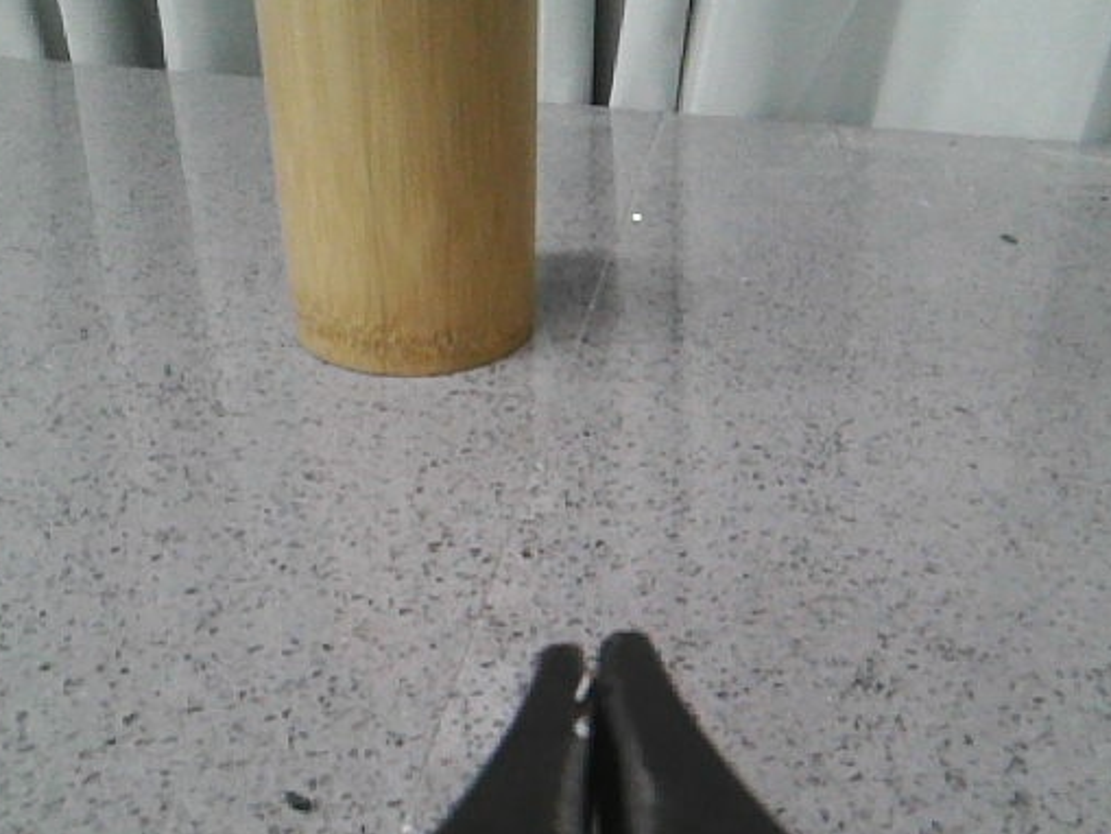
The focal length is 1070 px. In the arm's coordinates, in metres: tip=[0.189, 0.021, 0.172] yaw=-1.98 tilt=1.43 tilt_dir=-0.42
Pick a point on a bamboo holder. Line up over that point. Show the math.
Bamboo holder: at (400, 31)
Where the gripper would land: below the picture
Gap right in the picture ≈ -0.051 m
Gap up in the picture ≈ 0.203 m
Picture right, in the arm's axes = (cos(yaw), sin(yaw)) = (cos(-1.98), sin(-1.98)) = (-0.398, -0.917)
Picture up, in the arm's axes = (-sin(yaw), cos(yaw)) = (0.917, -0.398)
Move = gap right × picture right + gap up × picture up = -0.051 × (-0.398, -0.917) + 0.203 × (0.917, -0.398) = (0.206, -0.034) m
Target = tip + move = (0.189, 0.021) + (0.206, -0.034) = (0.395, -0.013) m
Length of the move = √(0.206² + (-0.034)²) = 0.209 m
Lined up to begin with (within 0.02 m)? 0.209 ≥ 0.02, so no
